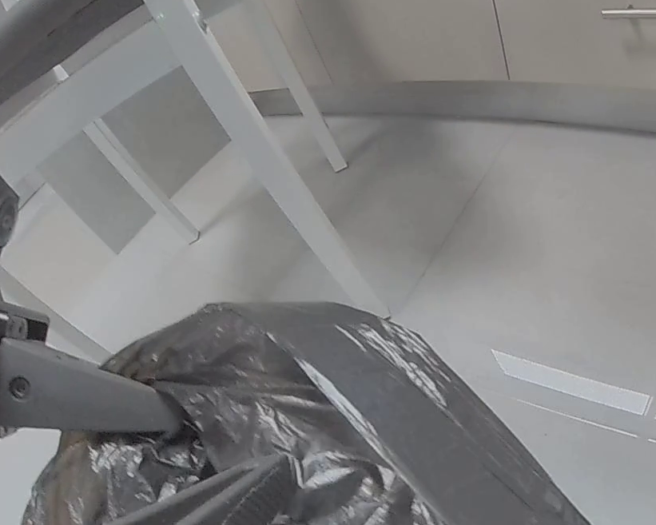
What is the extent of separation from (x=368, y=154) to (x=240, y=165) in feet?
1.22

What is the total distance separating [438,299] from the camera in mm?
485

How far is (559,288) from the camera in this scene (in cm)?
40.7

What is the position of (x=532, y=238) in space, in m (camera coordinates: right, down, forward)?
(0.252, -0.030, 0.471)

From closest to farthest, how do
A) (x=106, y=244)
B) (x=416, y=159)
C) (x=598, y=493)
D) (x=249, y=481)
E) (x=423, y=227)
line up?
(x=249, y=481) → (x=598, y=493) → (x=423, y=227) → (x=416, y=159) → (x=106, y=244)

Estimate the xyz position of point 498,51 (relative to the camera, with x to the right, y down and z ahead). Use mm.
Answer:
(223, -303, 510)

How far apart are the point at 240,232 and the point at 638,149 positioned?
0.70 m

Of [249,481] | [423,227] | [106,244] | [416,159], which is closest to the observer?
[249,481]

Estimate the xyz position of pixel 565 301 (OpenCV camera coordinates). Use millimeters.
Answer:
(252, 45, 393)

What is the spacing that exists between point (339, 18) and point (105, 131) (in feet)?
1.44

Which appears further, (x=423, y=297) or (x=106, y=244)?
(x=106, y=244)

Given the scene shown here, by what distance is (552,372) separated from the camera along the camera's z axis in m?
0.35

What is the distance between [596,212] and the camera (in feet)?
1.46

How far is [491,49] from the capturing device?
514mm

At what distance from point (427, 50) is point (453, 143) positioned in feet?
0.55

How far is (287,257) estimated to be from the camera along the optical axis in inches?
26.92

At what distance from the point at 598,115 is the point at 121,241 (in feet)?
3.43

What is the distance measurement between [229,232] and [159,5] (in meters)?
0.57

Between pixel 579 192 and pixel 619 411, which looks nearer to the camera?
pixel 619 411

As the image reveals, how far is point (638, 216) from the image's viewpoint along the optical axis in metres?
0.41

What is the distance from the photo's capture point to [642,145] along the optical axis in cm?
47.3

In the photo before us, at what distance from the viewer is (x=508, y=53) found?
50.0 cm

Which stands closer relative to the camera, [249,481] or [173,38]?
[249,481]
